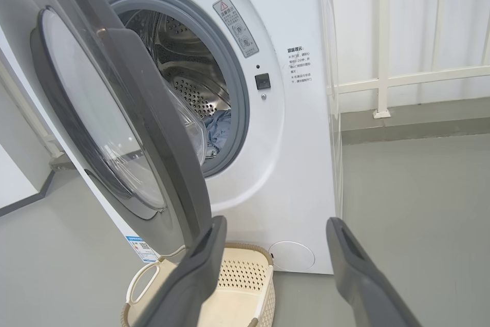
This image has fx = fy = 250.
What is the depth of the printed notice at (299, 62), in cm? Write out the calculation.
Physical size ≈ 4.5 cm
Endpoints: (298, 46), (301, 82)
Size in the image = sqrt((301 - 298)^2 + (82 - 46)^2) = 36 px
Distance = focal length * physical size / size in the image = 250 * 4.5 / 36 = 31.2 cm
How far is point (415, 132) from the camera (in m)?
1.030
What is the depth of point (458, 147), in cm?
93.4
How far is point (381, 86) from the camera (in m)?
0.997
